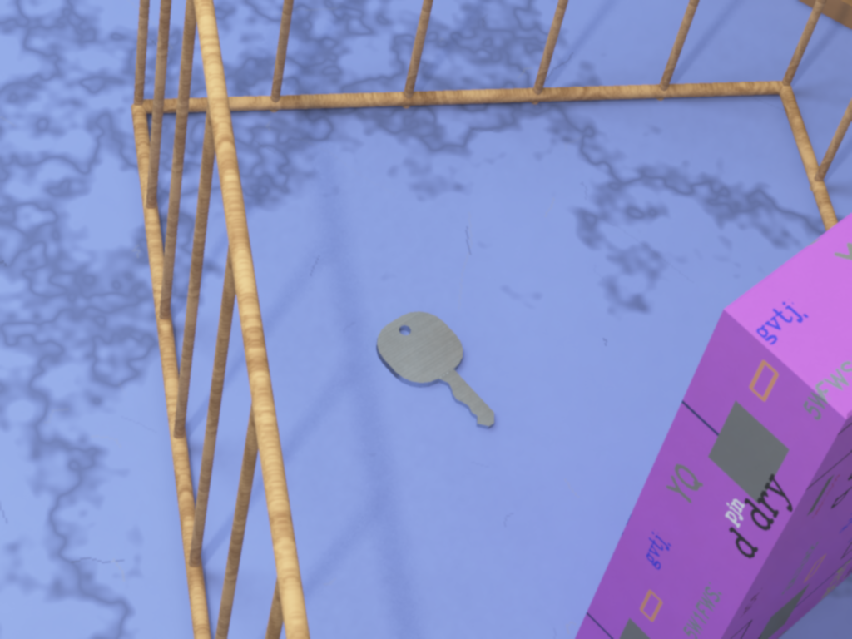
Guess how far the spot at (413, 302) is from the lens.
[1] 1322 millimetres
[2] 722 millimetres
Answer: 2
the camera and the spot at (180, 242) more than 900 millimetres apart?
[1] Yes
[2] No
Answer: 2
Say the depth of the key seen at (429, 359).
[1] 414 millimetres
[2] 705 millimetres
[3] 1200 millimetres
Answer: 2
